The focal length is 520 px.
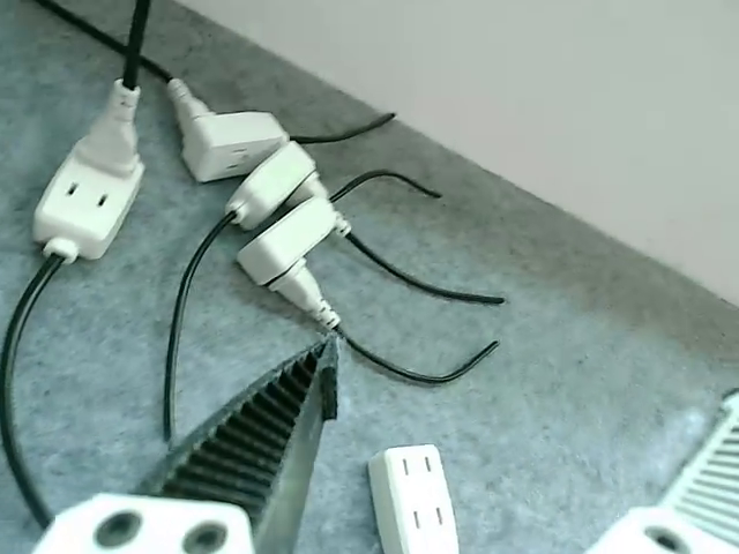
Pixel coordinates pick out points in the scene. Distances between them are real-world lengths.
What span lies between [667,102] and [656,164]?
6.0cm

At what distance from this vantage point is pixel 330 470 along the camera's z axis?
0.774 feet

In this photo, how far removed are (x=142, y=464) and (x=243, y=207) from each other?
0.410ft

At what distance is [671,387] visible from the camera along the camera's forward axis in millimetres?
412

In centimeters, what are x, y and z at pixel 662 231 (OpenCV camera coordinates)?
(27.6, -4.4, 49.3)

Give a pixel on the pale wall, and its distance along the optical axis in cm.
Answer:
(520,94), 38.6 cm

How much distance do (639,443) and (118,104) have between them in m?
0.367

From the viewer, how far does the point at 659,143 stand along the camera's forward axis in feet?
1.367

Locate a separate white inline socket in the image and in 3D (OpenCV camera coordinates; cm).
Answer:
[87,200], at (-11.9, -3.3, 22.2)

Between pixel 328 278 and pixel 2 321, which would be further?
pixel 328 278

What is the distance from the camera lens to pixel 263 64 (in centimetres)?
36.3

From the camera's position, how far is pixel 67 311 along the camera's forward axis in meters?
0.215

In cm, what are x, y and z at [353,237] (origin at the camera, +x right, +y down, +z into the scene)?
(-0.9, -2.4, 30.7)

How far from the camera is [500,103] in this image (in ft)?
1.286

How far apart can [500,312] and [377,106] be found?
0.179 m

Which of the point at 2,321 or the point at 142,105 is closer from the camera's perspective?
the point at 2,321

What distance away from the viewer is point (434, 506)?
23.0cm

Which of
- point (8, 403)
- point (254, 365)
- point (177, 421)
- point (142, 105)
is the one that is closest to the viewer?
point (8, 403)

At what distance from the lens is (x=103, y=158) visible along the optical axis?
0.729 feet
